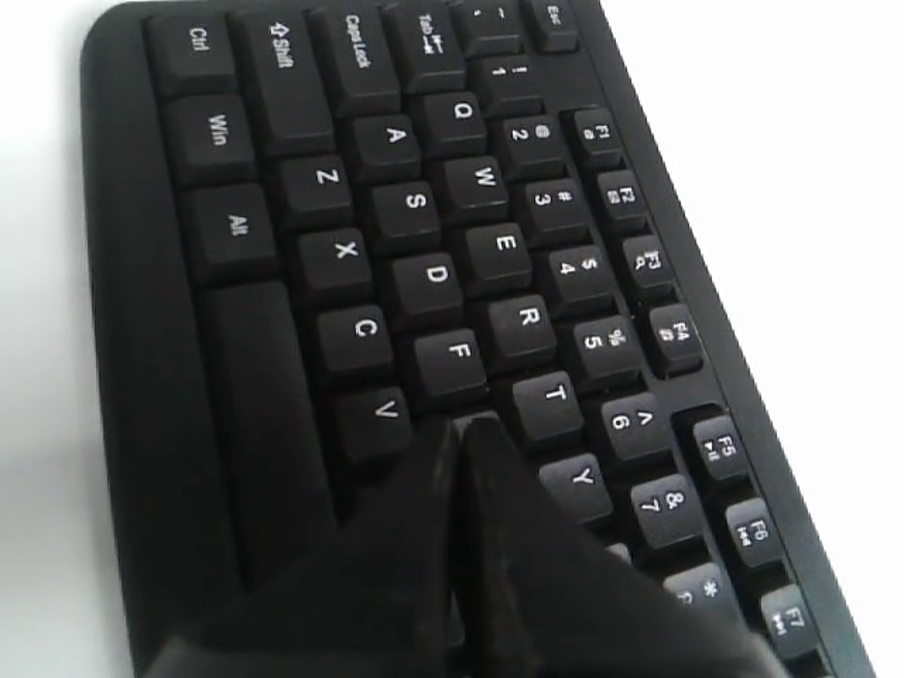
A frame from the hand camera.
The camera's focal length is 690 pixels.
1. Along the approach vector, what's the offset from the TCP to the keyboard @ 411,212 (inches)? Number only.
2.4
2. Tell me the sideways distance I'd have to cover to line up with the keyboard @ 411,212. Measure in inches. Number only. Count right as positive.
-0.4
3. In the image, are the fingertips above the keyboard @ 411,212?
no
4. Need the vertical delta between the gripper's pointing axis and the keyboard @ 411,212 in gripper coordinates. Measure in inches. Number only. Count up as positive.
1.5
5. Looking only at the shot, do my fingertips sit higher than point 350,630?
yes
